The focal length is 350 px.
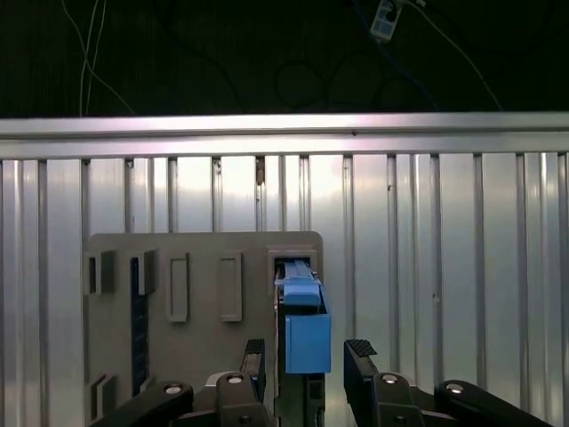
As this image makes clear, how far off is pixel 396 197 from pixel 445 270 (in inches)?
3.15

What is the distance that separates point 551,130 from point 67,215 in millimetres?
451

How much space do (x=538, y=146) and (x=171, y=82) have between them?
1.101 meters

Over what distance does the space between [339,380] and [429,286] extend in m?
0.118

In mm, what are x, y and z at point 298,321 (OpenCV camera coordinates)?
(7, 46, 158)

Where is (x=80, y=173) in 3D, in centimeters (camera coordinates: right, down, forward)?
(-18.5, -4.2, 31.9)

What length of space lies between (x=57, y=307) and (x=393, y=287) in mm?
306

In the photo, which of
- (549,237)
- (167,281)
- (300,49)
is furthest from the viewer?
(300,49)

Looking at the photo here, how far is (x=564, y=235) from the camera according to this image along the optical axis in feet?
1.055

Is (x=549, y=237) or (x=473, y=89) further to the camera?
(x=473, y=89)

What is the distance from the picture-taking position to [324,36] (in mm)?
1150

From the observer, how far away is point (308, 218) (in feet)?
1.050

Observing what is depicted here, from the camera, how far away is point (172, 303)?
300mm

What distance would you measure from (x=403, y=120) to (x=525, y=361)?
9.77 inches

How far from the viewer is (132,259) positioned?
0.939ft

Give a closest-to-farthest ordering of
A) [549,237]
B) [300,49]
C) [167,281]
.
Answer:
[167,281] → [549,237] → [300,49]

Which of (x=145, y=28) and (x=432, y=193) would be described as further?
(x=145, y=28)

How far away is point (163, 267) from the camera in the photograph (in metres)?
0.307

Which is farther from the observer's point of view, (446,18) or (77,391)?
(446,18)

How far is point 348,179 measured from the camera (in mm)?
323

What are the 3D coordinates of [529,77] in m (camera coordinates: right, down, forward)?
(0.822, -0.470, 1.161)

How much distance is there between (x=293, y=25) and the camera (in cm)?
115.0

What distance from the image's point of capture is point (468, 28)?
1.154 m
